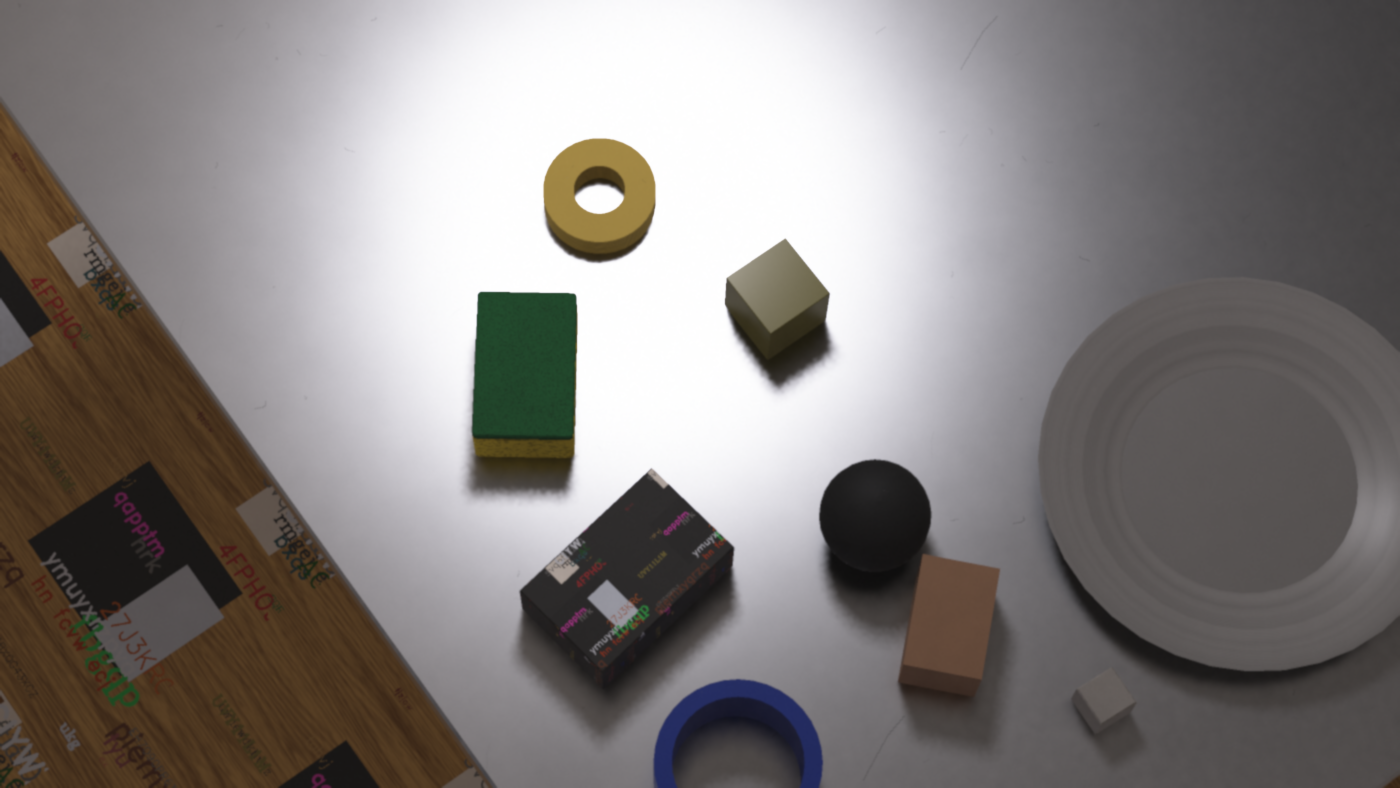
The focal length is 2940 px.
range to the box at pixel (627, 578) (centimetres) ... 172
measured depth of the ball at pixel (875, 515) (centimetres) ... 171
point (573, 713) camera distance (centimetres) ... 174
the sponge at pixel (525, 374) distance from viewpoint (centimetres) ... 176
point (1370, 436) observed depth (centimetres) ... 179
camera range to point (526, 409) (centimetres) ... 176
